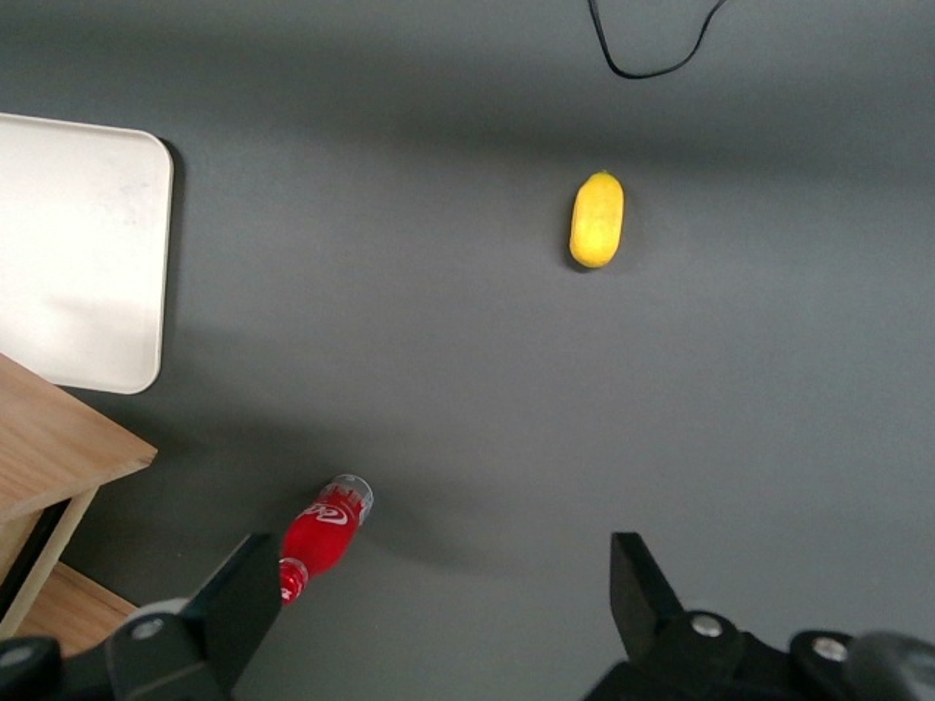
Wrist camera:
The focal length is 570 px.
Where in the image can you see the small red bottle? (323, 532)
